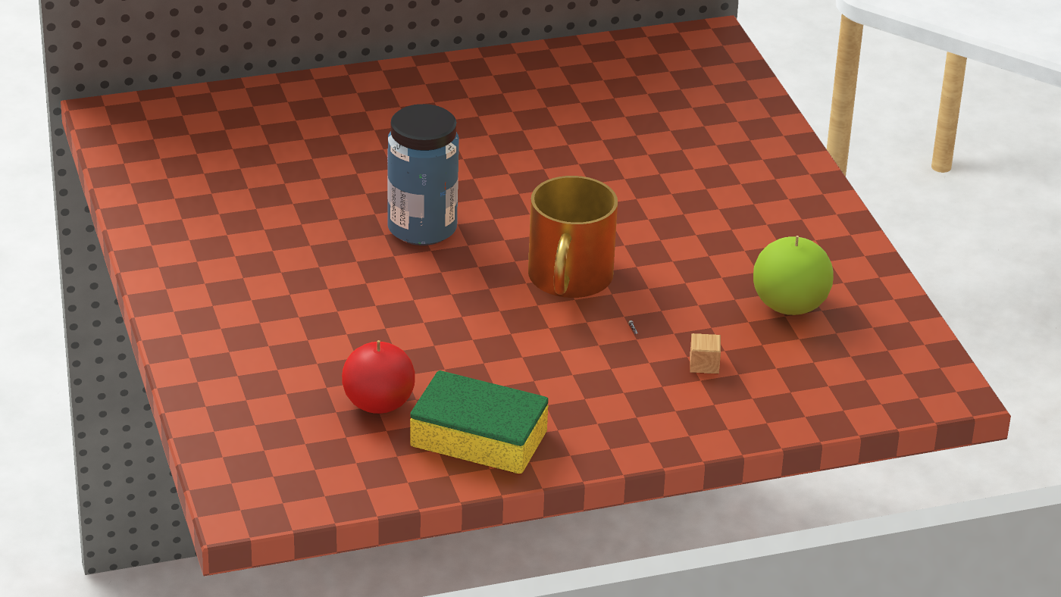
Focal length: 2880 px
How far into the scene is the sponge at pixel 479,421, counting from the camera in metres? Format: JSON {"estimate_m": 2.44}
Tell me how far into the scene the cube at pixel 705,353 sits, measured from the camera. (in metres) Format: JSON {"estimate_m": 2.55}
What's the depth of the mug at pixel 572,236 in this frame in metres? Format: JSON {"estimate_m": 2.61}
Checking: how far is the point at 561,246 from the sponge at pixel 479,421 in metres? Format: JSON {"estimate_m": 0.23}
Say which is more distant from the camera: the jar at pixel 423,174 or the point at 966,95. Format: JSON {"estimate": "point at 966,95"}
